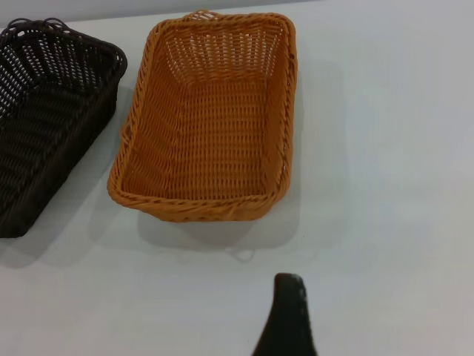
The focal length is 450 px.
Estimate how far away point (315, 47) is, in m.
0.64
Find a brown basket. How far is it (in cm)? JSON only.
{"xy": [212, 125], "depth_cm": 58.7}
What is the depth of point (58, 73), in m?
0.65
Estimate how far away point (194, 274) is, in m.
0.49
